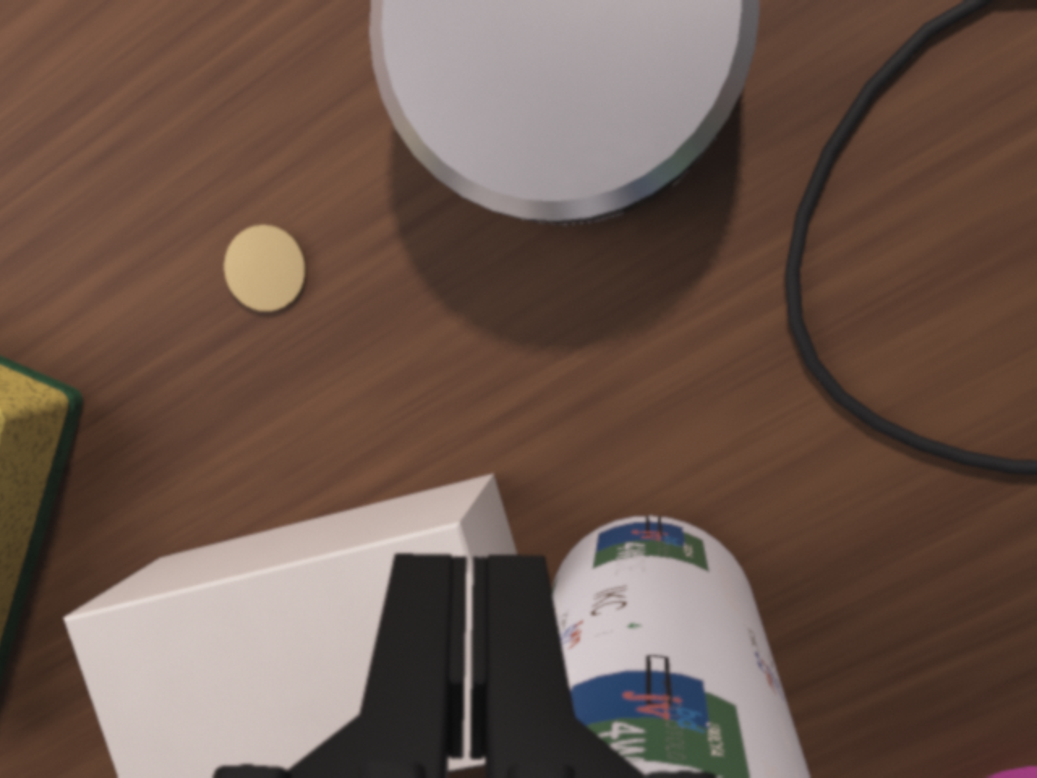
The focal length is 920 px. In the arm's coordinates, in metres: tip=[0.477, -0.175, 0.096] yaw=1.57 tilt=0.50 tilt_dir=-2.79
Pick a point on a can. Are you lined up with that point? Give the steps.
Can: at (673, 654)
Going straight down, the gripper lands at: (554, 432)
Offset right in the picture ≈ 0.030 m
Offset up in the picture ≈ -0.019 m
Picture right, in the arm's axes = (cos(yaw), sin(yaw)) = (cos(1.57), sin(1.57)) = (0.001, 1.000)
Picture up, in the arm's axes = (-sin(yaw), cos(yaw)) = (-1.000, 0.001)
Move = offset right · picture right + offset up · picture up = 0.030 · (0.001, 1.000) + (-0.019) · (-1.000, 0.001) = (0.019, 0.030) m
New position = tip + move = (0.477, -0.175) + (0.019, 0.030) = (0.496, -0.145) m
Distance to move = √(0.019² + 0.030²) = 0.036 m
Lined up (within 0.02 m)? 0.036 ≥ 0.02, so no
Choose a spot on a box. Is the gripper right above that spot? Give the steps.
Box: at (264, 634)
Going straight down, the gripper lands at: (554, 432)
Offset right in the picture ≈ -0.062 m
Offset up in the picture ≈ -0.042 m
Picture right, in the arm's axes = (cos(yaw), sin(yaw)) = (cos(1.57), sin(1.57)) = (0.001, 1.000)
Picture up, in the arm's axes = (-sin(yaw), cos(yaw)) = (-1.000, 0.001)
Move = offset right · picture right + offset up · picture up = -0.062 · (0.001, 1.000) + (-0.042) · (-1.000, 0.001) = (0.042, -0.062) m
New position = tip + move = (0.477, -0.175) + (0.042, -0.062) = (0.519, -0.237) m
Distance to move = √(0.042² + (-0.062)²) = 0.075 m
Lined up (within 0.02 m)? 0.075 ≥ 0.02, so no
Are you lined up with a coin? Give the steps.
Coin: at (266, 268)
Going straight down, the gripper lands at: (554, 432)
Offset right in the picture ≈ -0.079 m
Offset up in the picture ≈ 0.042 m
Picture right, in the arm's axes = (cos(yaw), sin(yaw)) = (cos(1.57), sin(1.57)) = (0.001, 1.000)
Picture up, in the arm's axes = (-sin(yaw), cos(yaw)) = (-1.000, 0.001)
Move = offset right · picture right + offset up · picture up = -0.079 · (0.001, 1.000) + 0.042 · (-1.000, 0.001) = (-0.042, -0.079) m
New position = tip + move = (0.477, -0.175) + (-0.042, -0.079) = (0.435, -0.254) m
Distance to move = √((-0.042)² + (-0.079)²) = 0.089 m
Lined up (within 0.02 m)? 0.089 ≥ 0.02, so no
